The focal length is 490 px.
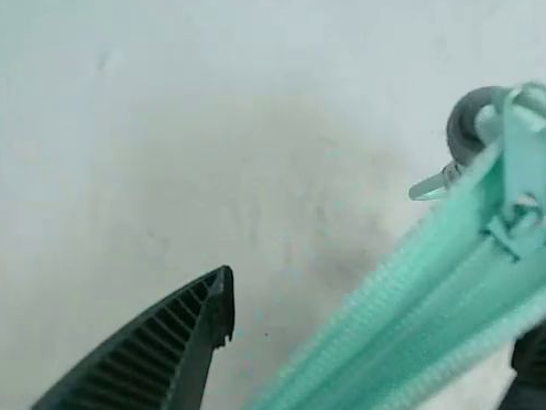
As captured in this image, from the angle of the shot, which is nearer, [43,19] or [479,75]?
[479,75]

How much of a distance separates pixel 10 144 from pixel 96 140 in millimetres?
77

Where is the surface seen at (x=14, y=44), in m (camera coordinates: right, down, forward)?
(-0.217, -0.135, 0.415)

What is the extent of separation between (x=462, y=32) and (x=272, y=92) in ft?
0.419

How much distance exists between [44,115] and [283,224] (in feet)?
0.712

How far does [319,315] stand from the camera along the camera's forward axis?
0.307m

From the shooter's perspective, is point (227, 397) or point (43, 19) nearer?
point (227, 397)

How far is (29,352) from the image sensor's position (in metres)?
0.355

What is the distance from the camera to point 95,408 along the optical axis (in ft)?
0.272

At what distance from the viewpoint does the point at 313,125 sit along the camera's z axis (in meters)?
0.333

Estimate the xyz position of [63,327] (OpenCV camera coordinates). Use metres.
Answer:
(-0.149, 0.087, 0.352)

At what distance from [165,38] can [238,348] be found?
235mm

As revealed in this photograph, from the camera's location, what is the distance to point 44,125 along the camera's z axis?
0.391 m

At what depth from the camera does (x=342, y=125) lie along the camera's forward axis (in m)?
0.327

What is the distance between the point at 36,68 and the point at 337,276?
0.296m

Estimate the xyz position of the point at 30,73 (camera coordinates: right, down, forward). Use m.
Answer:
(-0.199, -0.108, 0.404)

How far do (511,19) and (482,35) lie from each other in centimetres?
1.9

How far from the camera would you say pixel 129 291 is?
345mm

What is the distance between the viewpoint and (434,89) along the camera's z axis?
315 millimetres

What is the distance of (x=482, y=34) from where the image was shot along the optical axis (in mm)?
314
